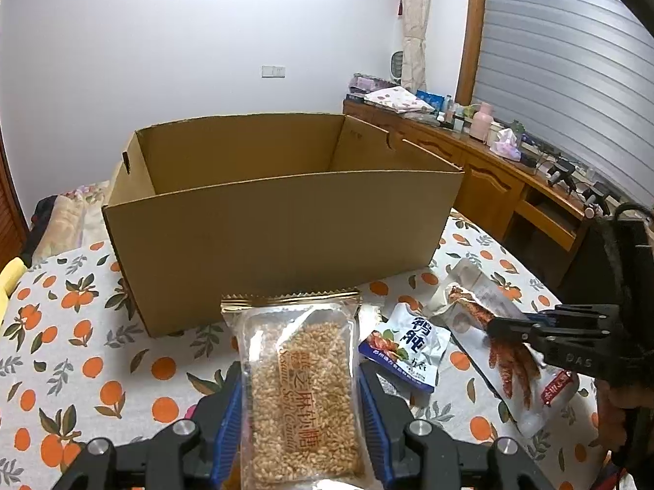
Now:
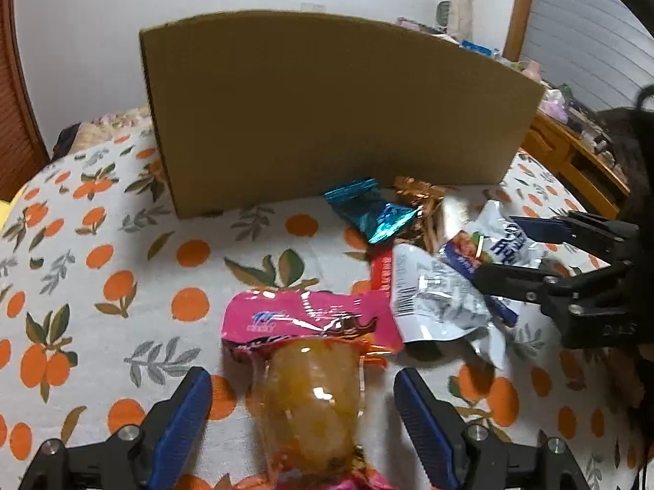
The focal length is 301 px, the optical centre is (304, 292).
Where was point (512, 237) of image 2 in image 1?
[419, 328]
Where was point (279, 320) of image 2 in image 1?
hidden
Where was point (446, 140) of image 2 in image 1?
[364, 249]
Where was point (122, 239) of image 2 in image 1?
[108, 353]
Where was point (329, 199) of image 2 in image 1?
hidden
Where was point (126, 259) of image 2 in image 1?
[114, 371]
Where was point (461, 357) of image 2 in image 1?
hidden
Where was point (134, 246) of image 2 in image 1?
[119, 359]
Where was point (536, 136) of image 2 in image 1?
[491, 179]
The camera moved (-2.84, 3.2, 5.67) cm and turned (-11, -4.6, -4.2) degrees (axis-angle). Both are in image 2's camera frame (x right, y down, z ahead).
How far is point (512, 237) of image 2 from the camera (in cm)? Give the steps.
Same point in image 1: (419, 328)
Lens distortion: too large to triangulate
Estimated depth ≈ 16.4 cm
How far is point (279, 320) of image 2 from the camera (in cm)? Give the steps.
Same point in image 1: hidden, so can't triangulate
Estimated depth ≈ 12.4 cm
